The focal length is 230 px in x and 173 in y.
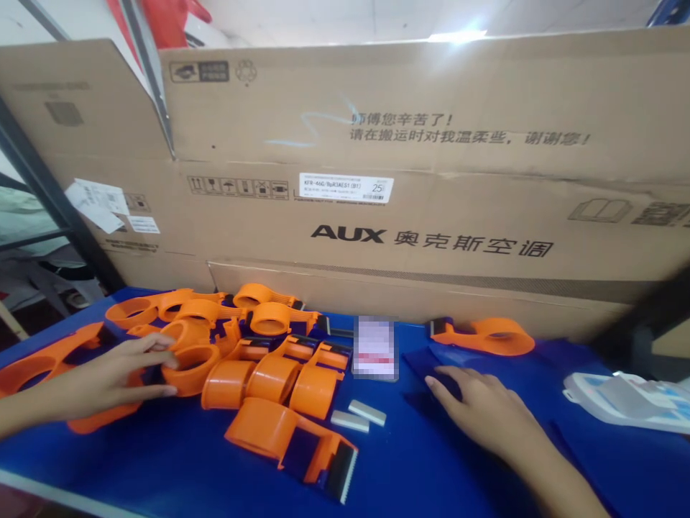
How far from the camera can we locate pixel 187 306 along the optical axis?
448mm

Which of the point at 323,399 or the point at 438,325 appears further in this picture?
the point at 438,325

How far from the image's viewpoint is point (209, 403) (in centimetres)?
29.6

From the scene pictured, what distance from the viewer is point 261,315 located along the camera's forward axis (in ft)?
1.447

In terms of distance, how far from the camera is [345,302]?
0.537m

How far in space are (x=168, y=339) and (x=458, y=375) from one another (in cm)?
44.3

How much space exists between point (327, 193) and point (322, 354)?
364 mm

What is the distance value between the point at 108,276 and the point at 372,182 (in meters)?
0.752

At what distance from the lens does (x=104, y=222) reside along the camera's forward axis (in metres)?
0.449

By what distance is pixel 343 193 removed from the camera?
1.200 ft

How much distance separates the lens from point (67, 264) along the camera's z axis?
99.0cm

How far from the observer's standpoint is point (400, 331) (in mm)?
502

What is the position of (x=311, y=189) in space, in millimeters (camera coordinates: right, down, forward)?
(-55, -149, 363)

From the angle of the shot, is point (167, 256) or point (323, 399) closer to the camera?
point (323, 399)

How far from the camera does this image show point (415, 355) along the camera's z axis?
448 mm

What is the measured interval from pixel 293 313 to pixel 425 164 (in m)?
0.420

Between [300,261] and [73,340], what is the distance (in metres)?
0.451

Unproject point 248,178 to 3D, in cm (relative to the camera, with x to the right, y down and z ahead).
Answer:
(-16.0, -17.5, 35.9)

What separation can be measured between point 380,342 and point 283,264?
0.297 m

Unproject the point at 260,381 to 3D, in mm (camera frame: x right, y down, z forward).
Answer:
(-118, 223, 313)
